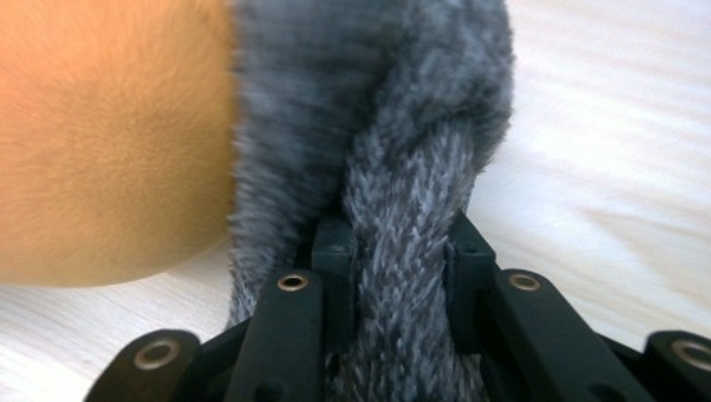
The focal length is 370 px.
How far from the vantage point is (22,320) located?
128 mm

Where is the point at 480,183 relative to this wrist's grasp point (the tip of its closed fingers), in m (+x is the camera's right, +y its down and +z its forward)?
(0.038, -0.013, 0.024)

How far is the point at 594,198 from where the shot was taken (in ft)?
0.44

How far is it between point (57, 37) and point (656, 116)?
189 mm

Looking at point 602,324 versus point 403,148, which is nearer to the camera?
point 403,148

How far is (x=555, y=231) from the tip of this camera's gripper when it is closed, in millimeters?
66

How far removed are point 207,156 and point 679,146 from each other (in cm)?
16.7

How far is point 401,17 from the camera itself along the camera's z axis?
0.07m

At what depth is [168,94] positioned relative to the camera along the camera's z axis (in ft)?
0.26

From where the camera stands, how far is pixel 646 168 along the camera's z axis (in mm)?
135

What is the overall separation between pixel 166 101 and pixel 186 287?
0.246 ft

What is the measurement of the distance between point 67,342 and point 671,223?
21.7 cm

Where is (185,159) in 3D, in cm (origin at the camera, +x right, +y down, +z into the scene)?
(-4.1, -1.0, 8.8)

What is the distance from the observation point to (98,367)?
0.12m

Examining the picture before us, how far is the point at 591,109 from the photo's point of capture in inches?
5.63

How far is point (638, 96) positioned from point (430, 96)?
123mm

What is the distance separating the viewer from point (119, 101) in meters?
0.08

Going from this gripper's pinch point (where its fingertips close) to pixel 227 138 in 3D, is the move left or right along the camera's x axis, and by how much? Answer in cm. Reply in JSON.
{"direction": "left", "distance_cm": 4.0}

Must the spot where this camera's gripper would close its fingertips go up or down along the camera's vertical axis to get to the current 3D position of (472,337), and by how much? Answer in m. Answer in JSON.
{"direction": "down", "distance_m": 0.022}

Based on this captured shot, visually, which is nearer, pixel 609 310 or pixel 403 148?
pixel 403 148

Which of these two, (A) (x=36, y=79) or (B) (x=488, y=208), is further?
(B) (x=488, y=208)

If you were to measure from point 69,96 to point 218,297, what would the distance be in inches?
3.10

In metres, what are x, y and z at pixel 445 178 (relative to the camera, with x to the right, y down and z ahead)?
(0.019, -0.005, 0.075)

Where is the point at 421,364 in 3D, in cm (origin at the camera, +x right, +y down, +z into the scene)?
(1.3, 3.1, 7.0)

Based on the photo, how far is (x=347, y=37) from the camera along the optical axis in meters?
0.07
